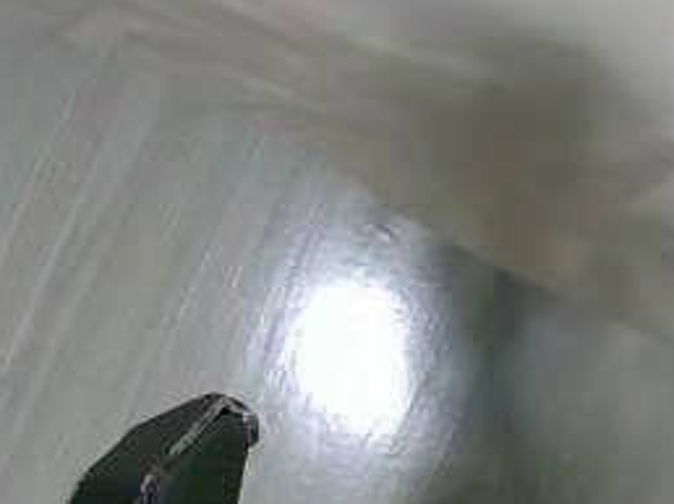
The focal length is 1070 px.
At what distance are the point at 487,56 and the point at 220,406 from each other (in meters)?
0.205

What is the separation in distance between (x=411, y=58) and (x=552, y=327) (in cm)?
37.0

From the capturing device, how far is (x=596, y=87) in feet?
0.926

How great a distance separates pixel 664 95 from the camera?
274 mm

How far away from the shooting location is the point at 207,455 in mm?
99

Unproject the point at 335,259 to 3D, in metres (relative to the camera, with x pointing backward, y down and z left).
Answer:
(-0.662, 0.005, -0.001)

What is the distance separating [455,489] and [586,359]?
4.51 inches

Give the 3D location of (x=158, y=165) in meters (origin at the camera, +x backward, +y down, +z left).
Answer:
(-0.674, -0.052, 0.105)

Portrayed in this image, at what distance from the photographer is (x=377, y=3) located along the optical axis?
0.972ft

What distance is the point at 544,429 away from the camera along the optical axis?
0.647 meters

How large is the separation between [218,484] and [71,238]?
0.592 m

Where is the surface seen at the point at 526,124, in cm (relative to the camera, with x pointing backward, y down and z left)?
(-31.7, -3.8, -5.7)

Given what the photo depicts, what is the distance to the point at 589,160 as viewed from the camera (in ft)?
1.035

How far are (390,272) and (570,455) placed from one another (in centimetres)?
15.9

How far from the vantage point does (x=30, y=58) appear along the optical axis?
0.686 meters

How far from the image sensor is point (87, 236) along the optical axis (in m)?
0.675

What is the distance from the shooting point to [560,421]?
64.7cm
